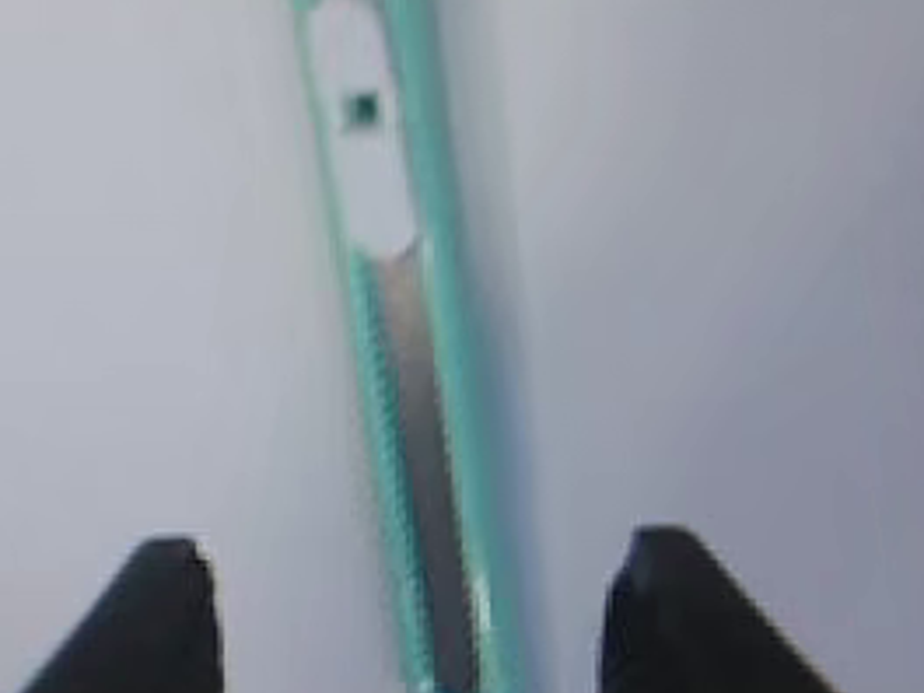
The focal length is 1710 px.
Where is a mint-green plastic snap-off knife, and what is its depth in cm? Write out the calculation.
Pixel: (362, 1)
Endpoints: (348, 312), (470, 295)
Apparent size = sqrt((470 - 348)^2 + (312 - 295)^2) = 123 px
Physical size: about 1.5 cm
Depth = focal length * physical size / apparent size = 1710 * 1.5 / 123 = 20.9 cm
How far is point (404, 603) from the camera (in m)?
0.23
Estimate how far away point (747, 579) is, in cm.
22.3
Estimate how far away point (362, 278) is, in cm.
21.4
